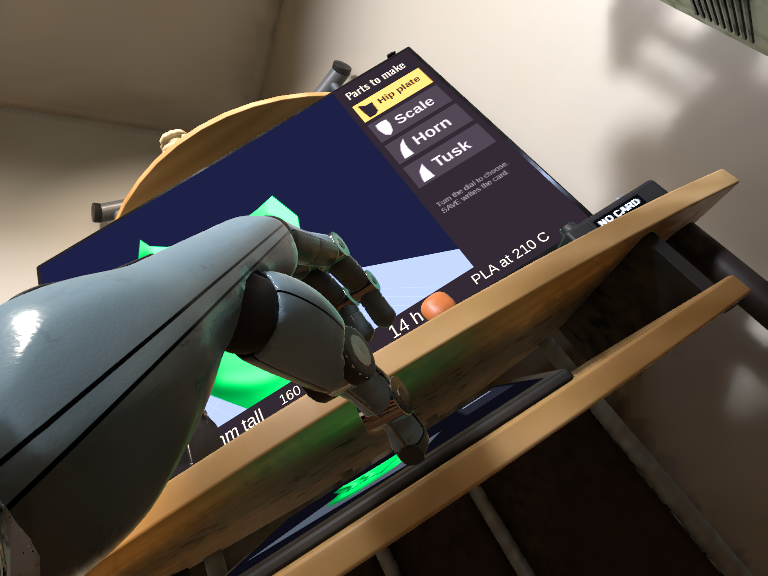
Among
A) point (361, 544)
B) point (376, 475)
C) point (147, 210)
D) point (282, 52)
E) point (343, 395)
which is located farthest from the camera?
point (282, 52)

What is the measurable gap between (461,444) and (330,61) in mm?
1438

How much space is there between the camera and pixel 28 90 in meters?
1.319

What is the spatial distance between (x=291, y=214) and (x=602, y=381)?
0.650 meters

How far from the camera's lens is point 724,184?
42.7cm

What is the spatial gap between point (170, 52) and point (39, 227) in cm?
86.2

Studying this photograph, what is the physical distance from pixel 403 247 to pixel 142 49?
1475mm

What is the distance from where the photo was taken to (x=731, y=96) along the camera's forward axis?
573mm

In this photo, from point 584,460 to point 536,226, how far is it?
1.541ft

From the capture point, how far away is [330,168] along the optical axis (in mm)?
783

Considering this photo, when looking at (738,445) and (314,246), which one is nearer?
(314,246)

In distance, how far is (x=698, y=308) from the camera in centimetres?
28.8

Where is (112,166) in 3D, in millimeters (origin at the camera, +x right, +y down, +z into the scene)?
(-1040, -466, 1378)

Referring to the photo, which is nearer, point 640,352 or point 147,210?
point 640,352

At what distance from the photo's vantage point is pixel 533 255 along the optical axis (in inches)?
24.37

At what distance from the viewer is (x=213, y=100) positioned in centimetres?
166.4

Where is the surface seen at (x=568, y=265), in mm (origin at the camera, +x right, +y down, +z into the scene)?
(176, -22, 344)

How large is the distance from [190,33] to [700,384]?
194.7 cm

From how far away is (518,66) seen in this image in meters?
0.815

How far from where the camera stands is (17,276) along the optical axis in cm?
96.6

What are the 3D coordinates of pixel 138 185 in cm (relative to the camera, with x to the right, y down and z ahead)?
(-64.8, -27.0, 94.9)

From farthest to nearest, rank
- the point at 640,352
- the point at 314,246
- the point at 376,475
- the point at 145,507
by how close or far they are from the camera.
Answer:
the point at 376,475, the point at 640,352, the point at 314,246, the point at 145,507

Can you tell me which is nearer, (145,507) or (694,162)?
(145,507)
